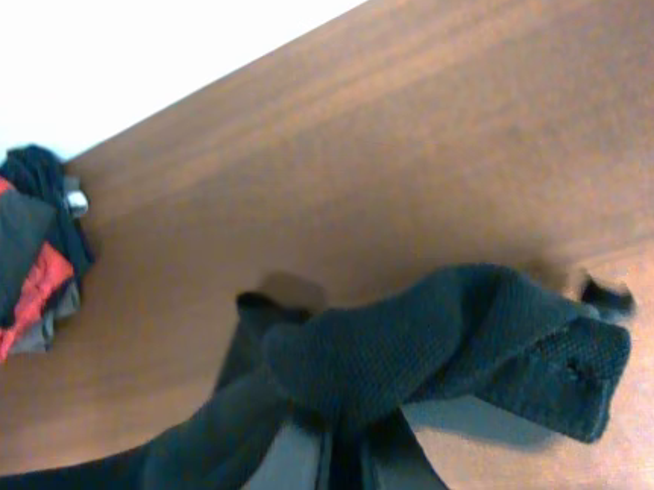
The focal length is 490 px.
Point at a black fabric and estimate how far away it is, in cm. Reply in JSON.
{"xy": [32, 169], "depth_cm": 77.7}
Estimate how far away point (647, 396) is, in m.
0.424
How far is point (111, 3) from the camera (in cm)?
58.9
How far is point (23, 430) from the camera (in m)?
0.745
